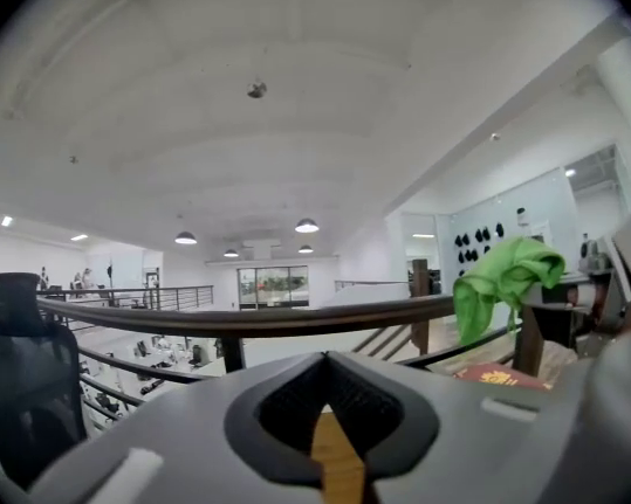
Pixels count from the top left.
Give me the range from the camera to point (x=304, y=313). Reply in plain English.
That's 0.48 m.
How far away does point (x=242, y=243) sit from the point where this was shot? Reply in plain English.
Its depth is about 6.21 m.
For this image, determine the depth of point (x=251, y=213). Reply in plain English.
Close to 5.20 m.
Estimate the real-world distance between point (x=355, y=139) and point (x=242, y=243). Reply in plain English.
Approximately 5.03 m.
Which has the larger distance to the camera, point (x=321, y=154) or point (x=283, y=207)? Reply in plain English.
The farther one is point (x=283, y=207).
